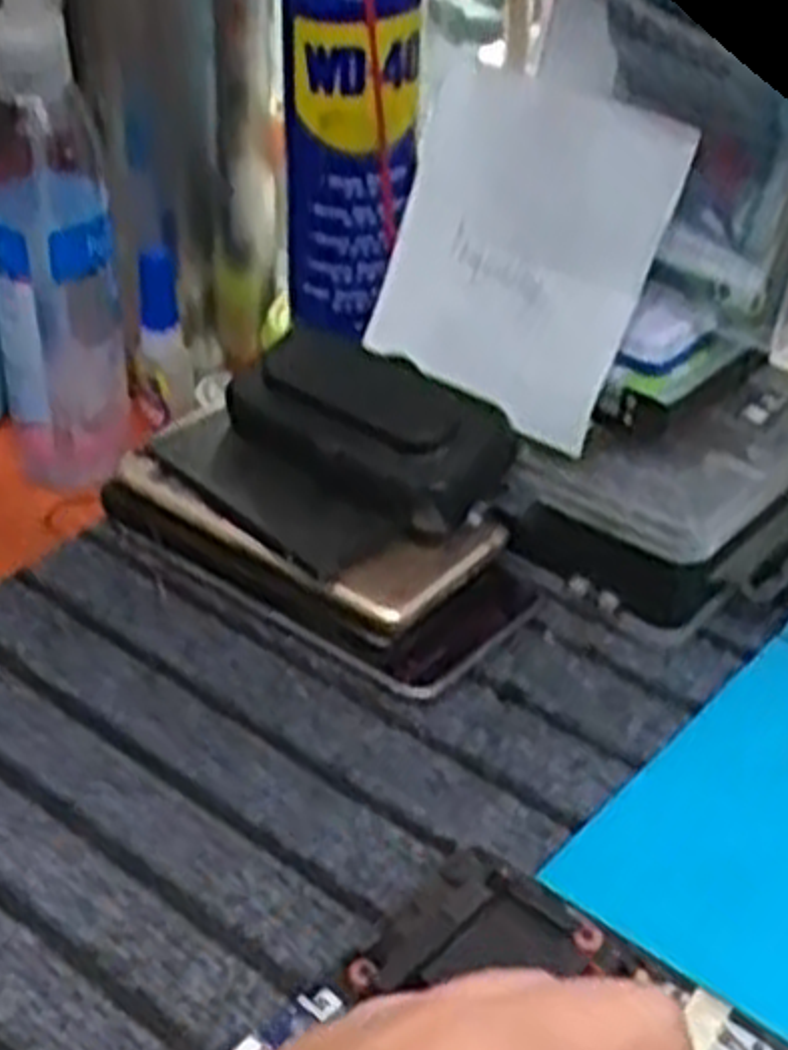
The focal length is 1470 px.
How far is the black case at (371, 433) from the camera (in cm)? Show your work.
Edge pixels: (257, 360), (498, 491)
Actual span ≈ 10.0 cm
Apparent span = sqrt((498 - 257)^2 + (491 - 360)^2) = 274 px
Distance from the camera = focal length * actual span / apparent span = 1470 * 10.0 / 274 = 53.6 cm
